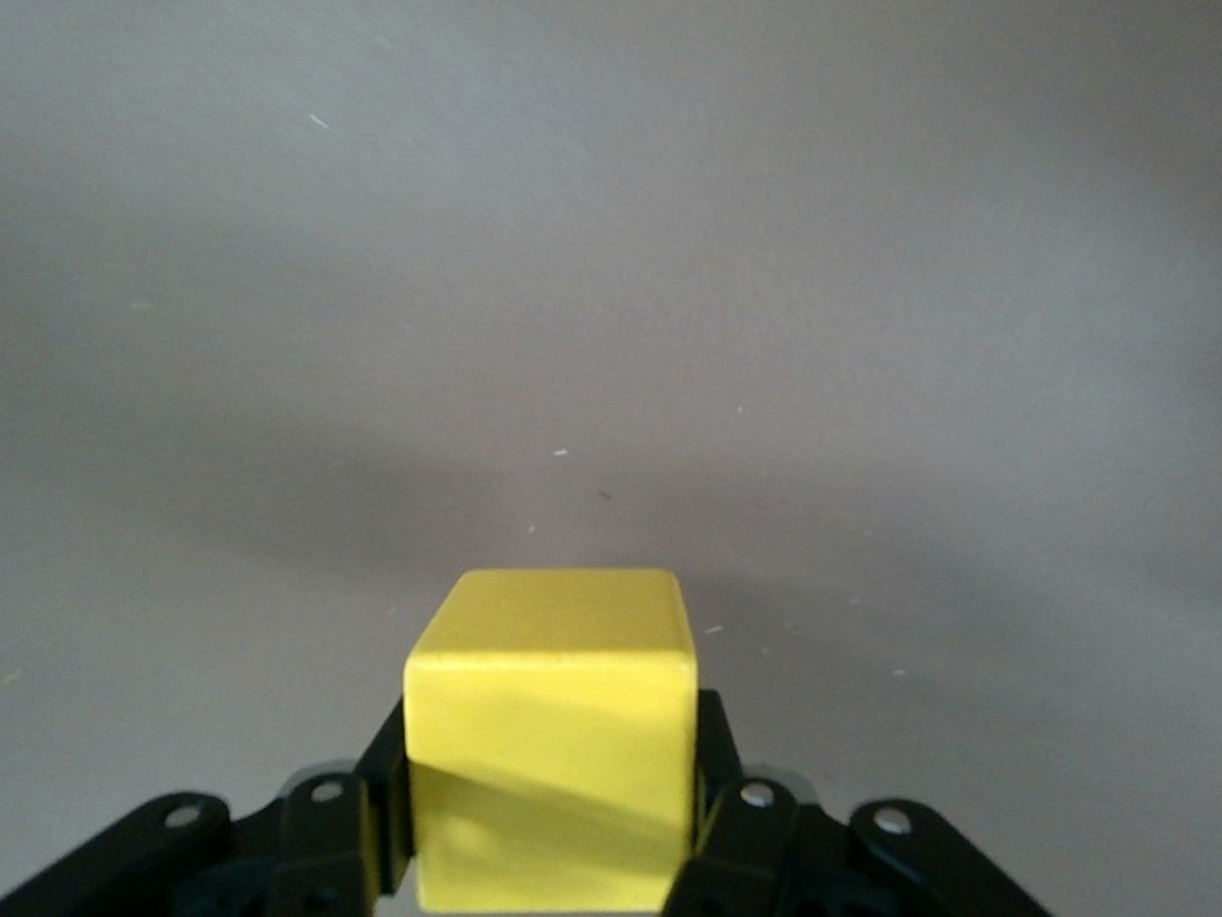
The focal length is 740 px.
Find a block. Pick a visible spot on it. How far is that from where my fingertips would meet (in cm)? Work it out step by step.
Where the fingertips would meet: at (567, 730), depth ≈ 16.4 cm
Block: at (548, 679), depth ≈ 13.4 cm
Ahead = object depth - fingertip depth = 13.4 - 16.4 = -3.0 cm
Right of the fingertips ≈ -0.1 cm
Down from the fingertips ≈ -2.0 cm
Total distance = √(ahead² + right² + down²) = √((-3.0)² + (-0.1)² + (-2.0)²) = 3.6 cm
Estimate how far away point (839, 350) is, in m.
0.26
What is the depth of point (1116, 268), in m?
0.25
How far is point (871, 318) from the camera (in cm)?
25.4
